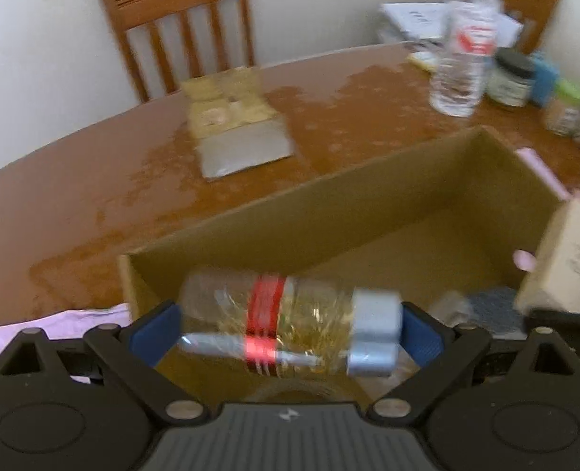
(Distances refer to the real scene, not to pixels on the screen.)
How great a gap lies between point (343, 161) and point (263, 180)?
90 millimetres

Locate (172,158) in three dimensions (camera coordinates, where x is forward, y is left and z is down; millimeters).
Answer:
(385, 135, -88)

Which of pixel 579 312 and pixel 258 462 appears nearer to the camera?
pixel 258 462

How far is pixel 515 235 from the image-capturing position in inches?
10.17

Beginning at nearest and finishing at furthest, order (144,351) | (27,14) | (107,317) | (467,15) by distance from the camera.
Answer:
(144,351), (107,317), (467,15), (27,14)

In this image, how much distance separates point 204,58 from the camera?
2.875 ft

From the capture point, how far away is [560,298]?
11.3 centimetres

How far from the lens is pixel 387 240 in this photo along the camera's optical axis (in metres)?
0.308

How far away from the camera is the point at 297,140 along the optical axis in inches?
15.58

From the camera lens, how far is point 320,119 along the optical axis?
41.5cm

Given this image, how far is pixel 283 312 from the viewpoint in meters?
0.120

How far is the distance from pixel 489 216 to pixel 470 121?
0.201 m

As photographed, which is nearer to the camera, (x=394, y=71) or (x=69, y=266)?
(x=69, y=266)

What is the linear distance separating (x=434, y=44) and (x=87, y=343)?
65.7 centimetres

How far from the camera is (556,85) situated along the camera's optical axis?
1.224ft

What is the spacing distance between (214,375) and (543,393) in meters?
0.232

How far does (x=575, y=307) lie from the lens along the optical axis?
108 mm

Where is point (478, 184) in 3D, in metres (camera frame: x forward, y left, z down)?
(0.280, -0.168, -0.044)

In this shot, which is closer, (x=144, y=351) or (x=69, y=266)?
(x=144, y=351)

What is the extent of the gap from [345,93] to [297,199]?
0.976ft

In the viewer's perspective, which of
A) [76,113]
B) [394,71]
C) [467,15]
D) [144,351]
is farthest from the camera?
[76,113]

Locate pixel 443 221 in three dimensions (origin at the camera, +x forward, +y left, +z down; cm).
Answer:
(31.9, -14.8, -1.2)

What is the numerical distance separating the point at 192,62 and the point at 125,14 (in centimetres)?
24.4
